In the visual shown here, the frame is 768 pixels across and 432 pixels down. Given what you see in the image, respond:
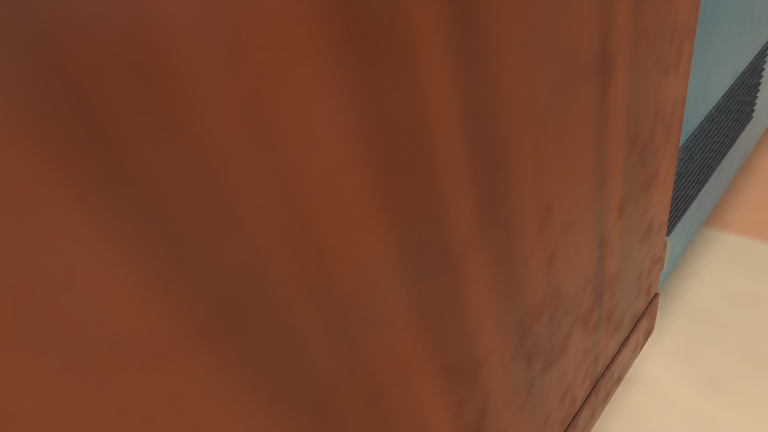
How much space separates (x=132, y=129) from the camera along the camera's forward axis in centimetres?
10.0

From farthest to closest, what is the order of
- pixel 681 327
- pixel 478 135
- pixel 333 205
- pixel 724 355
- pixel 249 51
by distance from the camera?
1. pixel 681 327
2. pixel 724 355
3. pixel 478 135
4. pixel 333 205
5. pixel 249 51

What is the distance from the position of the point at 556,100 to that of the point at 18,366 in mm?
224

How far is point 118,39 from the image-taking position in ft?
0.306

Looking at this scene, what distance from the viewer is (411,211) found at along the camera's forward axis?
0.566ft

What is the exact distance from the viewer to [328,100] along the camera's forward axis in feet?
0.435

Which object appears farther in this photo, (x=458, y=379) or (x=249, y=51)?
(x=458, y=379)

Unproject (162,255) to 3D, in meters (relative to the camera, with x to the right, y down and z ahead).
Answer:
(-0.054, 0.010, 0.112)

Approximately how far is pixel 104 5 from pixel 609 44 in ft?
0.791

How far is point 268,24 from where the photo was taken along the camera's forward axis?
114 millimetres

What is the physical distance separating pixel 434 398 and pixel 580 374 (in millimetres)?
217

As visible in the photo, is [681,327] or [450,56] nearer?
[450,56]

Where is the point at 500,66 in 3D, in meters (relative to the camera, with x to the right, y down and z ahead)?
(0.047, -0.060, 0.185)

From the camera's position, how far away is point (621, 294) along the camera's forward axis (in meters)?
0.401

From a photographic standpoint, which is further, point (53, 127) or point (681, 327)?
point (681, 327)

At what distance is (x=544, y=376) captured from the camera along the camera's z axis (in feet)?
1.068

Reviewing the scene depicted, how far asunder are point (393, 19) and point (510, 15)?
6.4 centimetres

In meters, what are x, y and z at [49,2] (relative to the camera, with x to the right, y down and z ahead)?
(-0.061, -0.039, 0.084)

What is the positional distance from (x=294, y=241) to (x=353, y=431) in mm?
95

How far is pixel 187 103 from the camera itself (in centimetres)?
10.6

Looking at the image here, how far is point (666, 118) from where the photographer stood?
0.349 meters

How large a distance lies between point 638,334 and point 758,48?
51.1 cm

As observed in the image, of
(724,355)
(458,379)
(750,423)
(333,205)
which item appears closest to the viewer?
(333,205)
